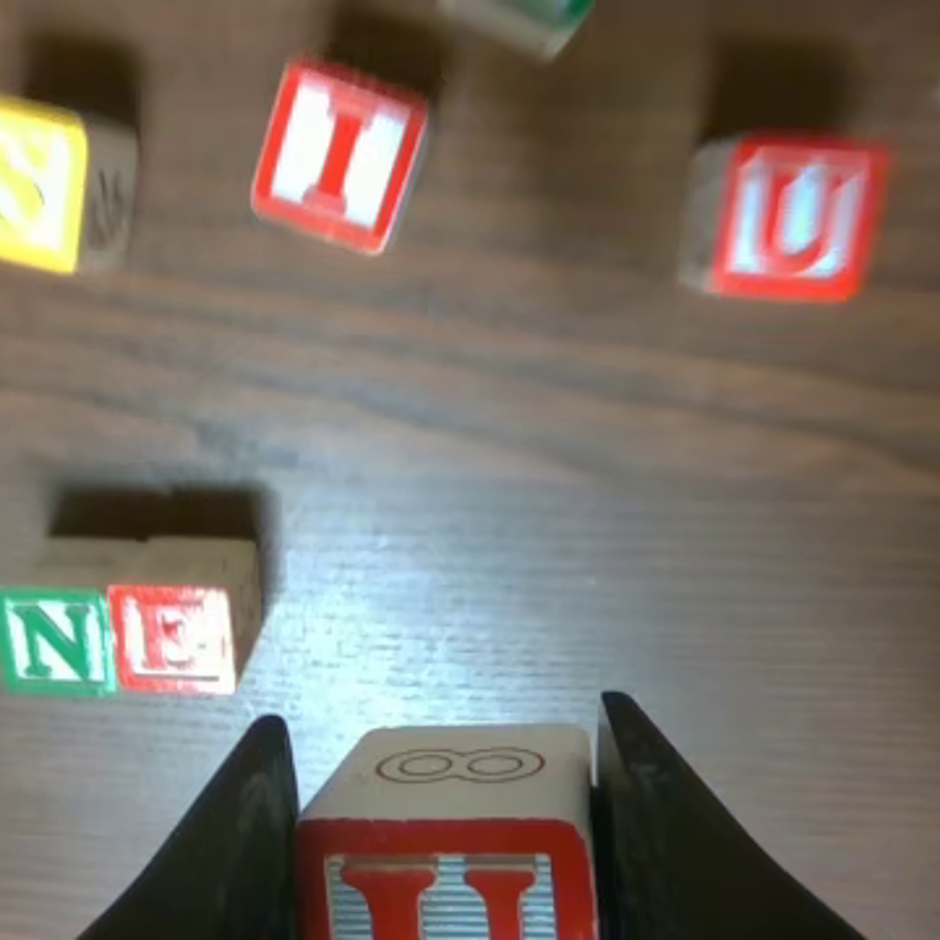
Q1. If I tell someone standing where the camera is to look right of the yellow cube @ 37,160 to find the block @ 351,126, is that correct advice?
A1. yes

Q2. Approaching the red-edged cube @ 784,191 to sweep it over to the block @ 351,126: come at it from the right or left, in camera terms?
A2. right

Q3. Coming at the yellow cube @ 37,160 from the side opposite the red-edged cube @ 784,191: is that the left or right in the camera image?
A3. left

